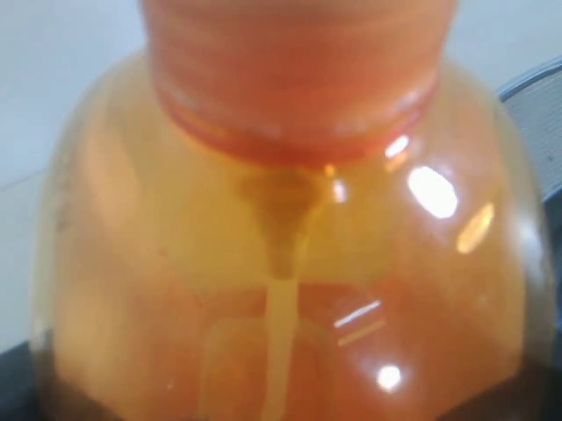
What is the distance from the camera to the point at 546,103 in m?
0.225

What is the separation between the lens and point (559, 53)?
337mm

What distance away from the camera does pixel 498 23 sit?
385mm

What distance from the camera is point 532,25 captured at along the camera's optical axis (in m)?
0.367

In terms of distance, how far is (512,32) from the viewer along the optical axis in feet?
1.215

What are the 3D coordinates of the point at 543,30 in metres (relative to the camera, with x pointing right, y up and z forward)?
(0.217, 0.132, 0.359)

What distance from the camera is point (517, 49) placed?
1.167 feet

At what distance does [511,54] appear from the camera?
0.355m

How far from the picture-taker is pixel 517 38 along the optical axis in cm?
36.4

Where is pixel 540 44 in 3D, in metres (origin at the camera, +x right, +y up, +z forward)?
(0.209, 0.118, 0.350)

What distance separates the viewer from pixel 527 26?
36.9cm

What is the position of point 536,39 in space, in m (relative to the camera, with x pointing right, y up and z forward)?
(0.209, 0.123, 0.356)
